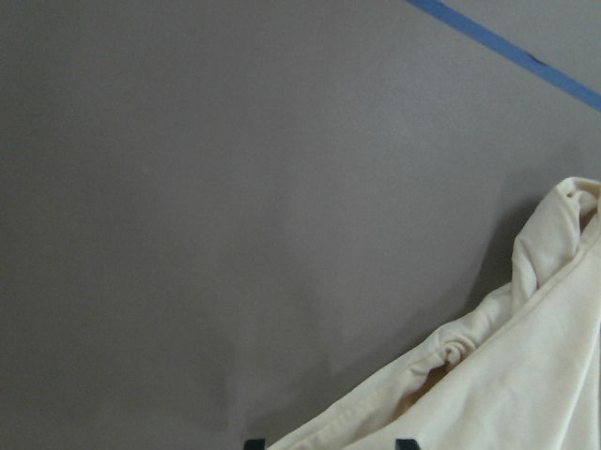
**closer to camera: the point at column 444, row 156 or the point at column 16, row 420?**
the point at column 16, row 420

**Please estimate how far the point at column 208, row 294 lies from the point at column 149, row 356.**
34 millimetres

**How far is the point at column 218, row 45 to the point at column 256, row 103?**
31 millimetres

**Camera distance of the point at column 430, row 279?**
222 millimetres

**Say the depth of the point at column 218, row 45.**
200 millimetres

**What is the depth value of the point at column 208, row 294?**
190 millimetres

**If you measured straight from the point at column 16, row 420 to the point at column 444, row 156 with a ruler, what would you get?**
226 millimetres

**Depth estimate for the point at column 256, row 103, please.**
203 millimetres

